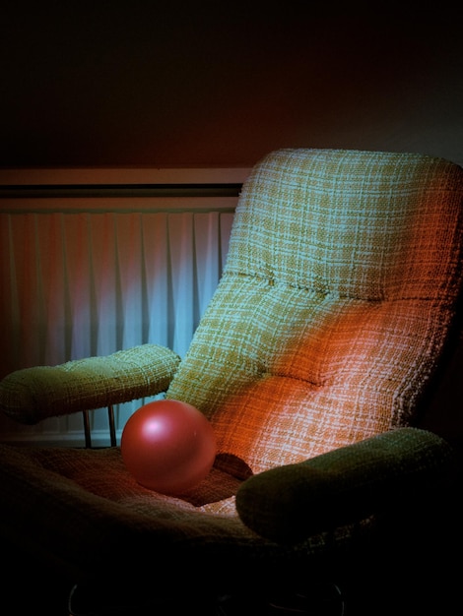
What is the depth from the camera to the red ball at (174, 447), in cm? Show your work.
Edges: (169, 400), (169, 495)
Real size across the view ~ 17.9 cm
Apparent size = 495 - 400 = 95 px
Focal length ~ 720 px
Distance from the camera = focal length * real size / apparent size = 720 * 17.9 / 95 = 135.7 cm
